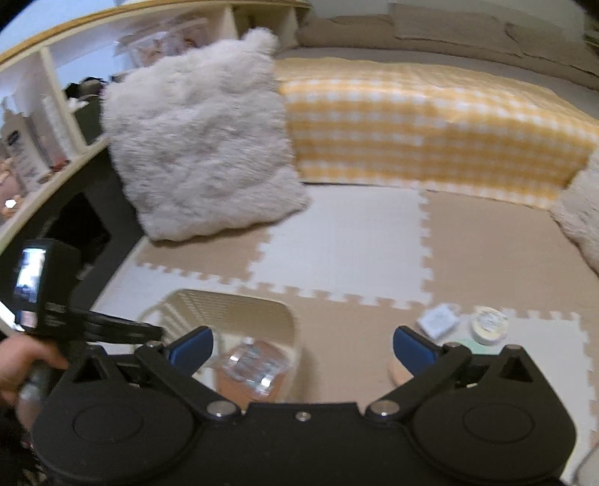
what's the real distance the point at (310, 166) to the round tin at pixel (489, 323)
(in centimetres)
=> 46.7 centimetres.
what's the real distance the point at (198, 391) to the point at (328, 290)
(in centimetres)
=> 36.2 centimetres.
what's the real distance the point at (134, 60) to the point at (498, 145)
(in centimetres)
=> 90.2 centimetres.
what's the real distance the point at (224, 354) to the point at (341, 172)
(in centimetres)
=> 43.3 centimetres.
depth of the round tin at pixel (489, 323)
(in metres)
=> 0.308 metres.
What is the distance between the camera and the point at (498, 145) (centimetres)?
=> 39.7 centimetres.
